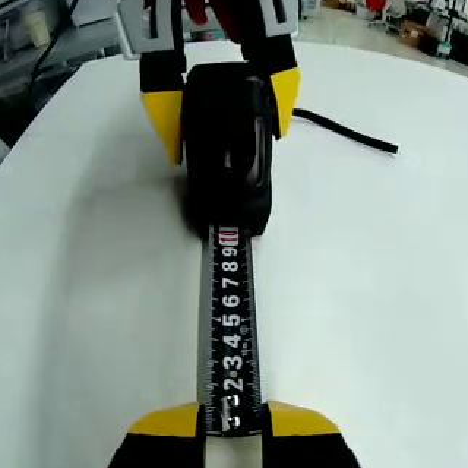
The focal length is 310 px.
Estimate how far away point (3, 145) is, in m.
0.258
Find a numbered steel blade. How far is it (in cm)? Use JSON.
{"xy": [230, 386], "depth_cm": 12.1}
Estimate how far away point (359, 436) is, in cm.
11.8
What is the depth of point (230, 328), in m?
0.136
